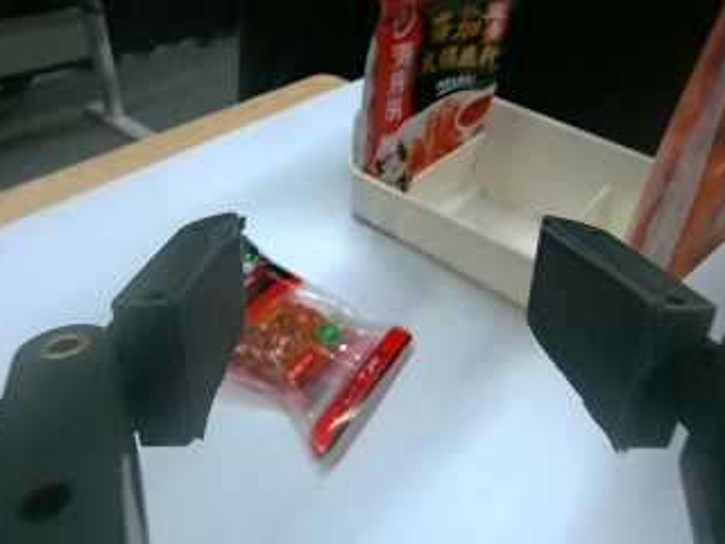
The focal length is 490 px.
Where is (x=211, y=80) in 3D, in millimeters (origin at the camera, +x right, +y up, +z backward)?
(-683, 868, -2218)

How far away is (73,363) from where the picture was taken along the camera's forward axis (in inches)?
2.61

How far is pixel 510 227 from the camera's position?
452mm

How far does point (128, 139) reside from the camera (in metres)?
1.735

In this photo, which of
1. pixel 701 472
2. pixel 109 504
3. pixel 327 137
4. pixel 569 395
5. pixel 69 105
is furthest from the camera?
pixel 69 105

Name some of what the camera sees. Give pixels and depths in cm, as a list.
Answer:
- white divided tray [510, 214]: 46.8 cm
- small red sachet [316, 352]: 29.6 cm
- table [479, 452]: 28.2 cm

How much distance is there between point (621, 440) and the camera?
0.080 metres

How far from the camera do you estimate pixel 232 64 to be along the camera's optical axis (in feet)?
7.800

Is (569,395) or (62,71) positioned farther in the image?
(62,71)

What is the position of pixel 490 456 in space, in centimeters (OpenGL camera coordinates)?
(7.3, -10.6, -28.2)

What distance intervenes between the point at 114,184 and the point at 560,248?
42.9 centimetres

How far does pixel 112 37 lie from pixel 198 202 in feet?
7.261

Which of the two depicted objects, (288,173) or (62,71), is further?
(62,71)

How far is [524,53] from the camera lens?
1.021 m

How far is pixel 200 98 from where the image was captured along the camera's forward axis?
2055 mm

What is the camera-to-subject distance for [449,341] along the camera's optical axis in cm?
34.4

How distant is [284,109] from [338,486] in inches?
18.10

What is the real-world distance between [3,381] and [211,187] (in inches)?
9.08
